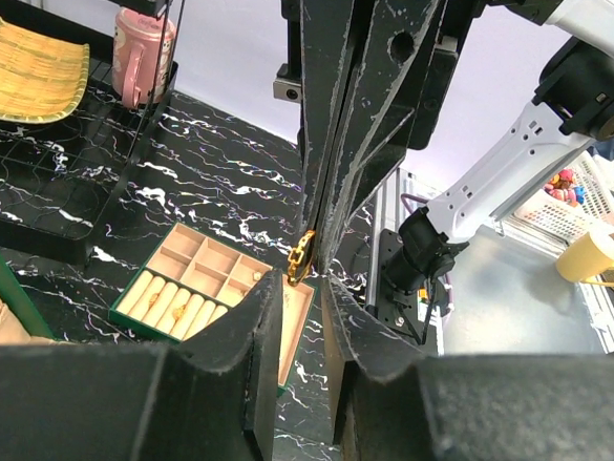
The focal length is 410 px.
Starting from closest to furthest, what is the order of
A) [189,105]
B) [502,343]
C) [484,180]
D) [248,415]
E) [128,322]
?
[248,415]
[128,322]
[484,180]
[502,343]
[189,105]

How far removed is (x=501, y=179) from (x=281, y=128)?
462mm

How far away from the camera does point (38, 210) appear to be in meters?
0.507

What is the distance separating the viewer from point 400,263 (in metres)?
0.632

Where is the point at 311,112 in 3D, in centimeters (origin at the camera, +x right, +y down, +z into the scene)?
(0.1, -4.1, 14.2)

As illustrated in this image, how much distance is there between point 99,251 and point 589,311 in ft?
3.003

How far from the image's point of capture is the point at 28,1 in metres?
0.722

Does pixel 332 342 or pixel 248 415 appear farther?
pixel 332 342

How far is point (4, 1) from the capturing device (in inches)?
25.37

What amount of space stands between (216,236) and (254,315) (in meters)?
0.503

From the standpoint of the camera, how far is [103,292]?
475 millimetres

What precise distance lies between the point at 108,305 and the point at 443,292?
51.3 centimetres

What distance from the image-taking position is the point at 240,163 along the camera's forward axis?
708 mm

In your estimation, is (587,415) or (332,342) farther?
(332,342)

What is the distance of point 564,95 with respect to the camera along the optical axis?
0.413 meters

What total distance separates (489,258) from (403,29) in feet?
2.535

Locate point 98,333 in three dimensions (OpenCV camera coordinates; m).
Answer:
(-0.228, 0.112, 0.445)

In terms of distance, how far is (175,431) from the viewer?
4.5 cm

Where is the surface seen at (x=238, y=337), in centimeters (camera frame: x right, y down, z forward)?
(-1.4, 2.2, 8.5)

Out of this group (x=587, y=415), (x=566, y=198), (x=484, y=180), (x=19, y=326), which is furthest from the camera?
(x=566, y=198)

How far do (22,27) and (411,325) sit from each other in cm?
78.3

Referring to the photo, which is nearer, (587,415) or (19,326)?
(587,415)

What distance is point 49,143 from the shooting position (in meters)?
0.576
